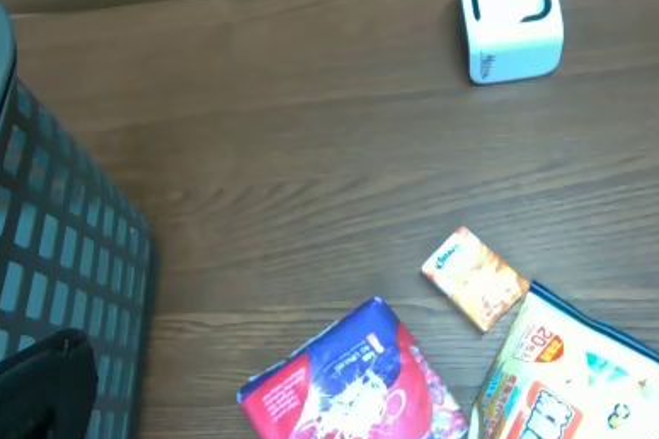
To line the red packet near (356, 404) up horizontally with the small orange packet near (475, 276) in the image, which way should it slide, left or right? Right.
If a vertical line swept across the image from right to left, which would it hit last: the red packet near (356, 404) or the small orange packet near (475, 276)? The red packet.
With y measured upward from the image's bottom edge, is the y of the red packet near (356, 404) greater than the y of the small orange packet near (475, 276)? No.
